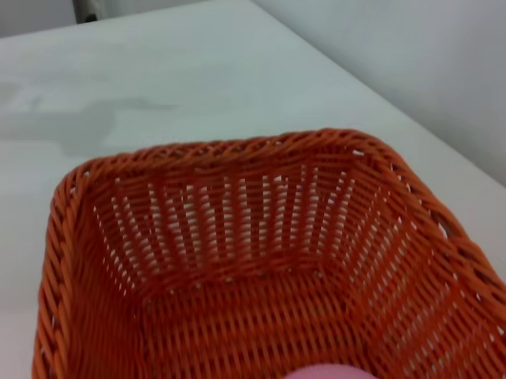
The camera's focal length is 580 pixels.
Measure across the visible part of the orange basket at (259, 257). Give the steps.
True span ~ 21.8 cm
Opposite edges: (46, 254), (482, 254)
Span in pixels = 482 - 46 = 436 px
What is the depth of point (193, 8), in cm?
85.0
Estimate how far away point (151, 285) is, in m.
0.39
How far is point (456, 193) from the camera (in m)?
0.49
